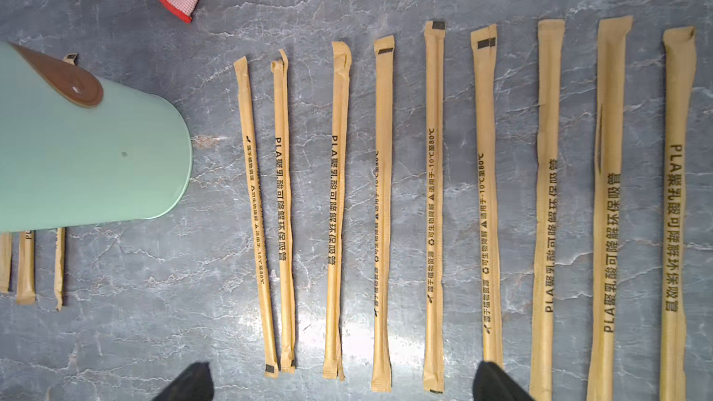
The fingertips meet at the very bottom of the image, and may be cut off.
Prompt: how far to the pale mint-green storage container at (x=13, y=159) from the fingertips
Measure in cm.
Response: 18.7 centimeters

